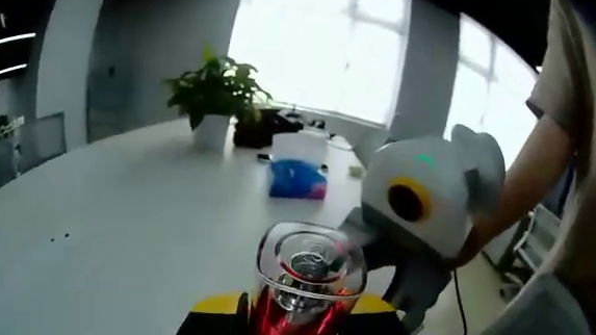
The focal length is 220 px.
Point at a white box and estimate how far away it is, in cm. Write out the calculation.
Position in the image: (301, 146)
Edge pixels: (273, 142), (325, 148)
Apparent size = √((325 - 273)² + (148 - 142)²) = 52 px
Actual size ≈ 12.3 cm
Depth = focal length · actual size / apparent size = 220 · 12.3 / 52 = 52.0 cm
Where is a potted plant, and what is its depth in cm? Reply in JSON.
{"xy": [210, 100], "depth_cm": 63.0}
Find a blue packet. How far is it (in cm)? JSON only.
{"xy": [296, 178], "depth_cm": 48.1}
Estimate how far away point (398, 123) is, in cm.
182.8
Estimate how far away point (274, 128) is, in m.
1.018
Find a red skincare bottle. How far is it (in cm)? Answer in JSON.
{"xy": [296, 321], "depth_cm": 7.8}
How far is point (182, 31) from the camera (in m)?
1.640
